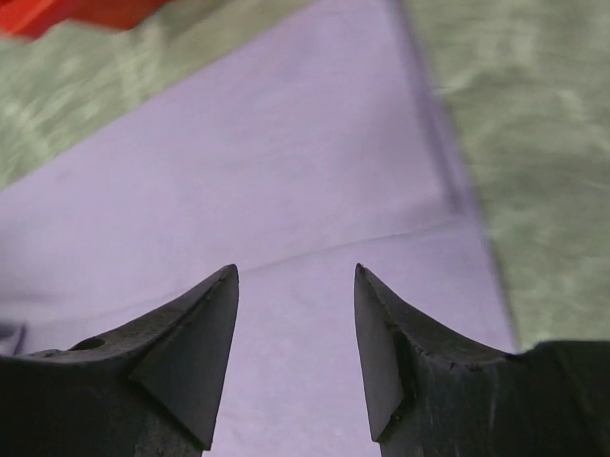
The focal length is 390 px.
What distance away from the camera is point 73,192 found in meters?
0.30

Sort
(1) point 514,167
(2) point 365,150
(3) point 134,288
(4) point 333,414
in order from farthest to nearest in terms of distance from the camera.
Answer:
(3) point 134,288 > (4) point 333,414 > (2) point 365,150 > (1) point 514,167

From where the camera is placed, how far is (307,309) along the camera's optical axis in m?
0.25

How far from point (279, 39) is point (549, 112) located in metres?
0.15

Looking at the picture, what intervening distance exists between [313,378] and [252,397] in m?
0.05

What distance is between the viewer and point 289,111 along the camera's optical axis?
8.95 inches

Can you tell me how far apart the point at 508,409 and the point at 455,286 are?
186 millimetres

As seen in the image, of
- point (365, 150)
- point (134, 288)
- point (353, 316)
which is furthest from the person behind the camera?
point (134, 288)

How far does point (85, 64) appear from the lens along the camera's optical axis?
275 mm

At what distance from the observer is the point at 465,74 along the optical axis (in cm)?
19.1

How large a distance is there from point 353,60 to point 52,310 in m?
0.33

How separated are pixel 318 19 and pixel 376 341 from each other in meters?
0.18

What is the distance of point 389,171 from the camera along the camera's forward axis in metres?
0.21

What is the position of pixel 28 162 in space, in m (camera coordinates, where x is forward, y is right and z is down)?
(0.317, -0.227, -0.054)

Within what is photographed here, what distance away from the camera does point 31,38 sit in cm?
19.7

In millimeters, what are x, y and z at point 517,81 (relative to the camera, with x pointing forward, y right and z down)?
(184, 102, -70)

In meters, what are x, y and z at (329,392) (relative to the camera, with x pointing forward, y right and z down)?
(0.259, 0.017, 0.109)

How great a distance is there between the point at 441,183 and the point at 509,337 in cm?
9.2

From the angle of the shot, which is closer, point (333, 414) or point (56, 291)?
point (333, 414)

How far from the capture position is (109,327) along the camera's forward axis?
323mm

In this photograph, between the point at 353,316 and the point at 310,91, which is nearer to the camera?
the point at 310,91

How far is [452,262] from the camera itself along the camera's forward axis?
0.696 ft

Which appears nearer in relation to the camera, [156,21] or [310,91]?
[310,91]
